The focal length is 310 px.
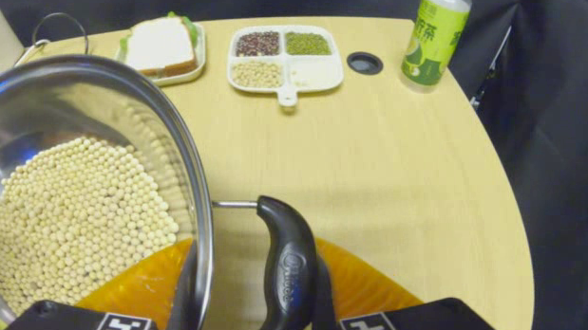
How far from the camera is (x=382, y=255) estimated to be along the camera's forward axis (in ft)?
0.92

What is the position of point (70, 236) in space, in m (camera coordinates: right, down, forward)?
(-0.159, 0.068, 0.177)

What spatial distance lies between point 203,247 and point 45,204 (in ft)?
0.57

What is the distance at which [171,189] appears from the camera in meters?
0.19

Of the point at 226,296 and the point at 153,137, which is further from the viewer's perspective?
the point at 226,296

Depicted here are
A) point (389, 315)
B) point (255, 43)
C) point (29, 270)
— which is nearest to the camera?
point (389, 315)

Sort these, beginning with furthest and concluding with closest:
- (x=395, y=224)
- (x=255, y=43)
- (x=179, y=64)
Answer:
(x=255, y=43)
(x=179, y=64)
(x=395, y=224)

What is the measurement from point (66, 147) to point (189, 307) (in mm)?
208

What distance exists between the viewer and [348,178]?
32.8 cm

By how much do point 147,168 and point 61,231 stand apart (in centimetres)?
9.3

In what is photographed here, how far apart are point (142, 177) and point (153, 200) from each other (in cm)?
2.3

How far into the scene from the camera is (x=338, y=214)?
30.5cm

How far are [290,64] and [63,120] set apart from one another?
306 millimetres

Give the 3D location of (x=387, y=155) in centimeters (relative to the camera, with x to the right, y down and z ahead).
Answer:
(10.8, -0.9, 34.4)

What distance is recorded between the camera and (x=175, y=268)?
113 mm

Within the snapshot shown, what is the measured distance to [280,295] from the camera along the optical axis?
0.362 feet

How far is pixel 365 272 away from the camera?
0.373ft

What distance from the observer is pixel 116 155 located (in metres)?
0.21

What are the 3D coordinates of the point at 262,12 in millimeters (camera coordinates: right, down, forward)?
(-59, -380, 597)

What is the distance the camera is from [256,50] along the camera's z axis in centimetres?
42.3

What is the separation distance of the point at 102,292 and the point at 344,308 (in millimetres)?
83

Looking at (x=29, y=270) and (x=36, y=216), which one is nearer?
(x=29, y=270)

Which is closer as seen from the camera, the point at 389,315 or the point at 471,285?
the point at 389,315
